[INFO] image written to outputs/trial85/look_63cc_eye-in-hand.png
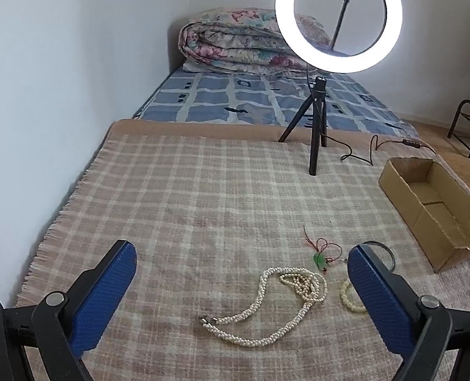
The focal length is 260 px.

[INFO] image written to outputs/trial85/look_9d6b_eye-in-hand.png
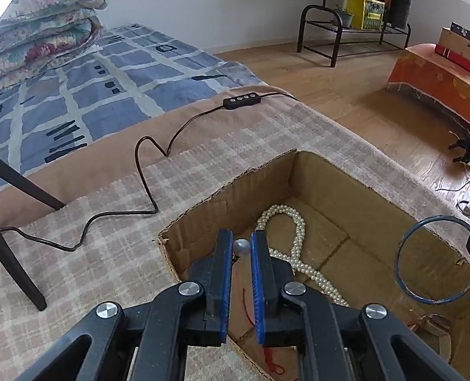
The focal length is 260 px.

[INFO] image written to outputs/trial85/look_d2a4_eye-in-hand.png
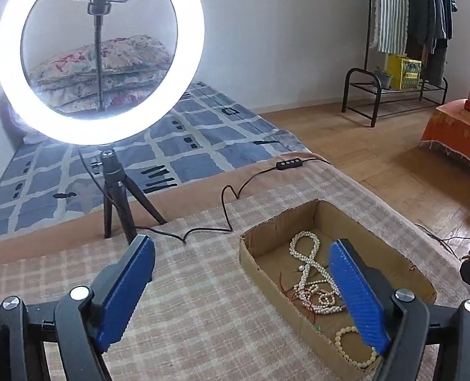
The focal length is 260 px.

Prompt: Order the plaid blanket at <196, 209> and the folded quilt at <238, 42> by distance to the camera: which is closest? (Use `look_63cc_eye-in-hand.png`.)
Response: plaid blanket

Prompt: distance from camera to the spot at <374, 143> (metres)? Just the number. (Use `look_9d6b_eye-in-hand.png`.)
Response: 0.945

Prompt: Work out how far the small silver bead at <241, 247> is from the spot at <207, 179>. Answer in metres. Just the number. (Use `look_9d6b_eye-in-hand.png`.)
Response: 0.196

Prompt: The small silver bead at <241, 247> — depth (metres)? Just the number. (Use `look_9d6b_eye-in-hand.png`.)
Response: 0.121

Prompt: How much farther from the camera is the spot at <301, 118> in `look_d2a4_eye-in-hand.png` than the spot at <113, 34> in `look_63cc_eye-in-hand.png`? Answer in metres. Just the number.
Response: 1.276

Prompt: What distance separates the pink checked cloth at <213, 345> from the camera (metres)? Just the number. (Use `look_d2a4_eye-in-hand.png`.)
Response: 0.296

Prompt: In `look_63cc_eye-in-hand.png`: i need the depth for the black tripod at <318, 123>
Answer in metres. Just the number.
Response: 0.523

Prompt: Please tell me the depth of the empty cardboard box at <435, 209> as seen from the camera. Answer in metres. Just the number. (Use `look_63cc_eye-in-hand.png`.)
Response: 0.451

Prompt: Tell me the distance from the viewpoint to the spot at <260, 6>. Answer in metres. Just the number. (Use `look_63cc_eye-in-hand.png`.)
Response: 1.347

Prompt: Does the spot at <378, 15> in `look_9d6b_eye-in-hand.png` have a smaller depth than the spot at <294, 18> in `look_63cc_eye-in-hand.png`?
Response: no

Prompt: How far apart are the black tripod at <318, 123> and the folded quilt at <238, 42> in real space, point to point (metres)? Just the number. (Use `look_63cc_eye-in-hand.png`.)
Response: 0.790

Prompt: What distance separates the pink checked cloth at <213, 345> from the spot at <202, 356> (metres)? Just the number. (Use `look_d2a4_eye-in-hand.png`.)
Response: 0.021

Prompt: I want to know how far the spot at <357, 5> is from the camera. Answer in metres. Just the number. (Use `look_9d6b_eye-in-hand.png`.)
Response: 1.447

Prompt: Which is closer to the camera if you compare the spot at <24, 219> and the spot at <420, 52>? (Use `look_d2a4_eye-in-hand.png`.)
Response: spot at <24, 219>

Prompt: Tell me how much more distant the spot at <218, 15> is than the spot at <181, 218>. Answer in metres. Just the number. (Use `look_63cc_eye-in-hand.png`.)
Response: 0.578

